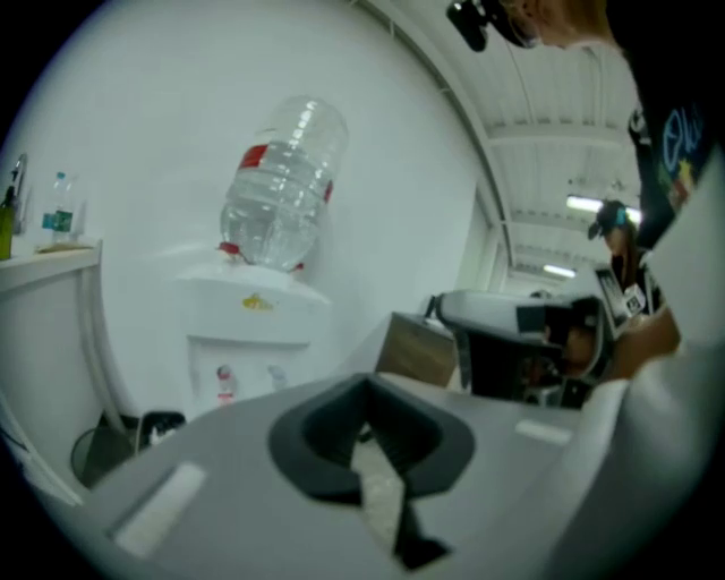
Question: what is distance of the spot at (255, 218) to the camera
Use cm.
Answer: 28.3 centimeters

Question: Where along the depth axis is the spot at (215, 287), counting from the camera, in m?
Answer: 0.224 meters

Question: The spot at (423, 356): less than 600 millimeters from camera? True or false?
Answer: False

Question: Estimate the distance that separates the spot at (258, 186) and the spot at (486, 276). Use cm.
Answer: 338.3 centimeters

